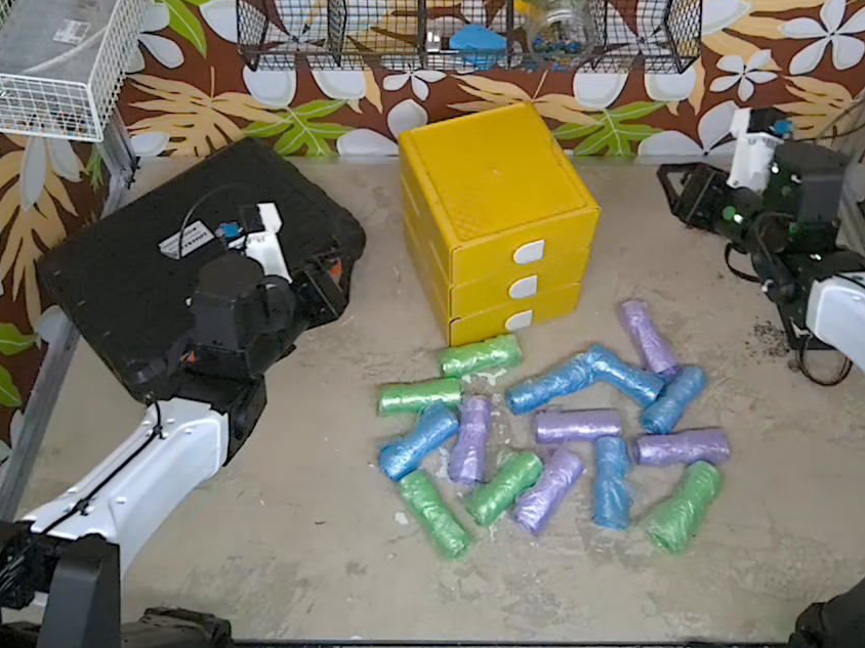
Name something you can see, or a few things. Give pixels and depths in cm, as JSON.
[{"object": "blue object in basket", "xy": [479, 45], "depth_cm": 96.2}, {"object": "white wire basket", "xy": [40, 34], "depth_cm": 87.4}, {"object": "clear jar in basket", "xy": [561, 28], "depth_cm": 99.6}]
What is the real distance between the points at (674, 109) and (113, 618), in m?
1.03
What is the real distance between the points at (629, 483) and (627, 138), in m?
0.59
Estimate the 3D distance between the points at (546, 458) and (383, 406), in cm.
20.7
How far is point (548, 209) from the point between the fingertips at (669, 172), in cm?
15.8
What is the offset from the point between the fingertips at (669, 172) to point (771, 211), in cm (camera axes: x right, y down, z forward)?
4.7, 5.3, -17.4
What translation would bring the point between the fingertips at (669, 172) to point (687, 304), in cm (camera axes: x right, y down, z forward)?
7.2, 17.3, 15.8
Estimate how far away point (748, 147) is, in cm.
81.3
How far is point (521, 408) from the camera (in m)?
0.94
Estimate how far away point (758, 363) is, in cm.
100.7
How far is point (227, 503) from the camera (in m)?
0.89
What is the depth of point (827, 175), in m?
0.68
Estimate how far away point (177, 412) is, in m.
0.60
